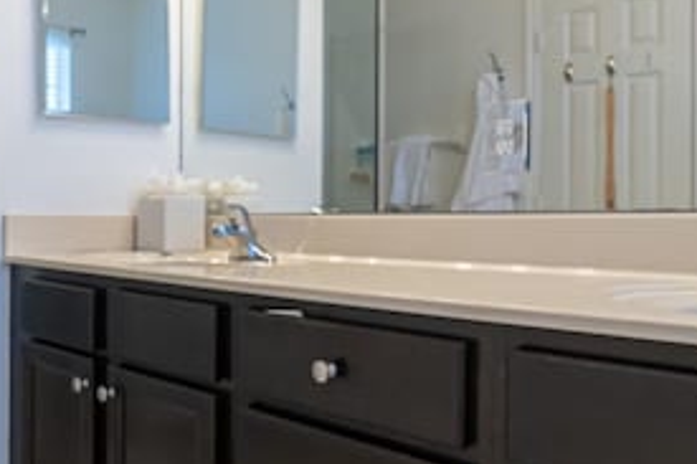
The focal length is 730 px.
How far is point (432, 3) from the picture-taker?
5.29 feet

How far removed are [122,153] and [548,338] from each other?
141 centimetres

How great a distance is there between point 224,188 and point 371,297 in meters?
1.06

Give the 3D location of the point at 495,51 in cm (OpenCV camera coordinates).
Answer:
(28, -36, 154)

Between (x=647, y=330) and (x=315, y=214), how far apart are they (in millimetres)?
1151

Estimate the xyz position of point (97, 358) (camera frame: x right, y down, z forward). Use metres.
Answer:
(-0.50, 0.25, 1.38)

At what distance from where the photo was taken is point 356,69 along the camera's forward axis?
178 centimetres

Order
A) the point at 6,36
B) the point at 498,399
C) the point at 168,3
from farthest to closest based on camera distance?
the point at 168,3 → the point at 6,36 → the point at 498,399

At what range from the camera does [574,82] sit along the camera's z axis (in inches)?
57.0

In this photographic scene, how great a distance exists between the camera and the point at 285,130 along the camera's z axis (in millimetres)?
1941

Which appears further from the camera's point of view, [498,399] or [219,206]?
[219,206]

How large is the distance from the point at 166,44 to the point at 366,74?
0.66 metres

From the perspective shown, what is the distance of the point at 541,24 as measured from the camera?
1472mm

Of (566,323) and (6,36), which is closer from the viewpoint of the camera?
(566,323)

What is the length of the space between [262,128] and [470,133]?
643 mm

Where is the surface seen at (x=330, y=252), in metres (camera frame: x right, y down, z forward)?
(-0.06, 0.05, 1.78)

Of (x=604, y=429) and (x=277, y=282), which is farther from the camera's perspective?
(x=277, y=282)

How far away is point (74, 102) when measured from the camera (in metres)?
1.79

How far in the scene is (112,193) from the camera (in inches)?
74.0

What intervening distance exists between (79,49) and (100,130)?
0.71 ft

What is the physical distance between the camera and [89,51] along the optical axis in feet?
6.01

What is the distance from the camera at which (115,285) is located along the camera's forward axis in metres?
1.35

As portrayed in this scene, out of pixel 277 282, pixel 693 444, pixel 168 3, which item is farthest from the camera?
pixel 168 3
